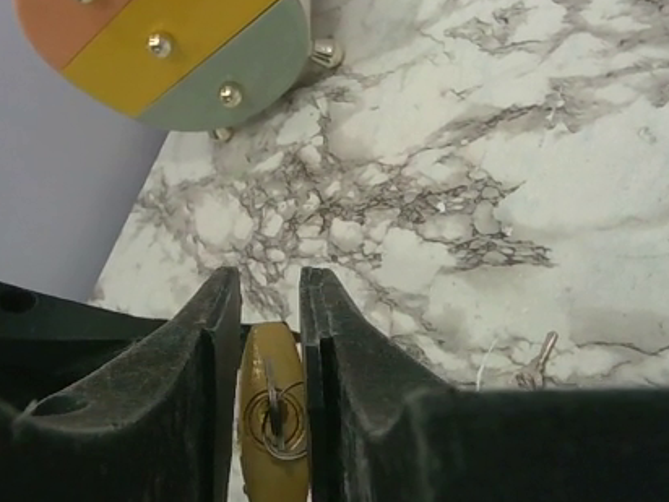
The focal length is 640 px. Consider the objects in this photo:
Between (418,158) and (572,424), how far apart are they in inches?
16.69

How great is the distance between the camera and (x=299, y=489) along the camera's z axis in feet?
0.48

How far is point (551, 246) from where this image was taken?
1.158 feet

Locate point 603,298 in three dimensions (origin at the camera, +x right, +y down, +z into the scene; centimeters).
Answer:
(13.2, 2.2, 32.3)

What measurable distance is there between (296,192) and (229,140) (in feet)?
0.51

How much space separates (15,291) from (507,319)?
255 millimetres

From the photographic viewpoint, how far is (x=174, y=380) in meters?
0.08

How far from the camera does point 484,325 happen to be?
36.4cm

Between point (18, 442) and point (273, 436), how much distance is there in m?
0.12

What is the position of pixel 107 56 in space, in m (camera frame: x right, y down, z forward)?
(-0.195, -0.168, 0.528)

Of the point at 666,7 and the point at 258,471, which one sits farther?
the point at 666,7

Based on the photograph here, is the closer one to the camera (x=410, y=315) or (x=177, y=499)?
(x=177, y=499)

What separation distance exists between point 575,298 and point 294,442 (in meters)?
0.23

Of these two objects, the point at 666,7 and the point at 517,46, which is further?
the point at 517,46

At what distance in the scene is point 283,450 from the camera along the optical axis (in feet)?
0.49

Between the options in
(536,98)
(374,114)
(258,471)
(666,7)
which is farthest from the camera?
(374,114)

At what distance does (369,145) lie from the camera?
0.49 meters

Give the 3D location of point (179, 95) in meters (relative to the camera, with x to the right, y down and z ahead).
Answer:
(-0.142, -0.142, 0.568)

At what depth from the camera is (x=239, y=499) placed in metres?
0.44

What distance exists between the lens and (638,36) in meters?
0.36

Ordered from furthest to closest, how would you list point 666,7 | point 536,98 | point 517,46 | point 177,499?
1. point 517,46
2. point 536,98
3. point 666,7
4. point 177,499

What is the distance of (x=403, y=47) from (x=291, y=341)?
400 mm

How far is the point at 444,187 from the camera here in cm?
42.3
